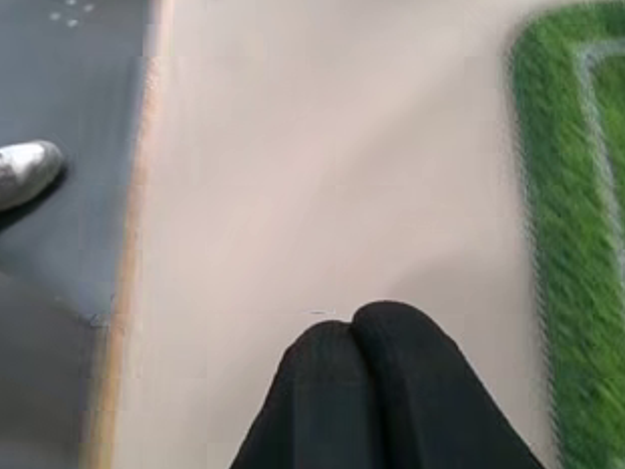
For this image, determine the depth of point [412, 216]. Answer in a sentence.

Point [412, 216] lies at roughly 135 millimeters from the camera.

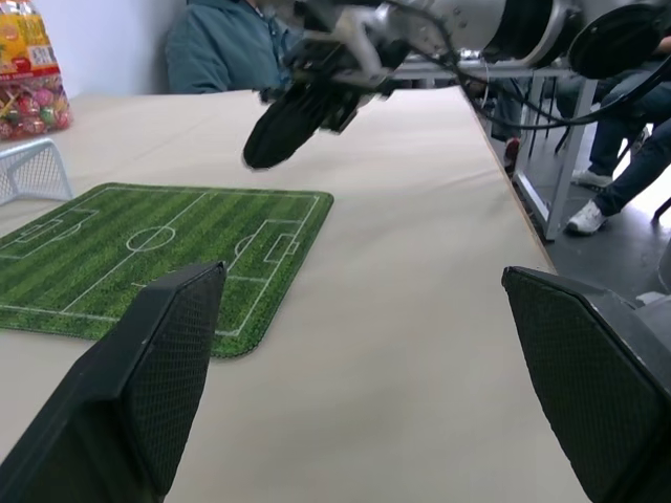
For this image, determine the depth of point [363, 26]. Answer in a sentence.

Point [363, 26] lies at roughly 272 millimeters from the camera.

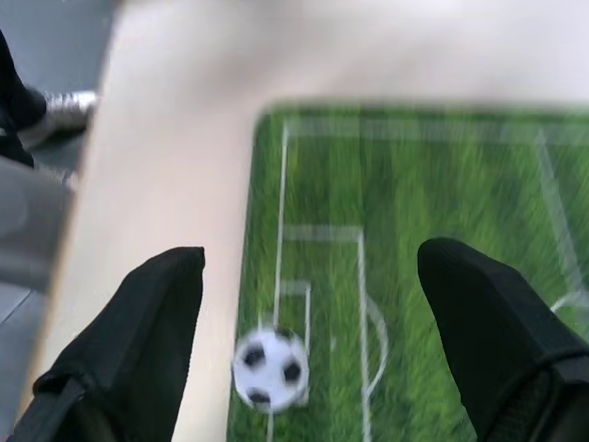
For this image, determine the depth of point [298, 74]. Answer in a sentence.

Point [298, 74] lies at roughly 183 millimeters from the camera.

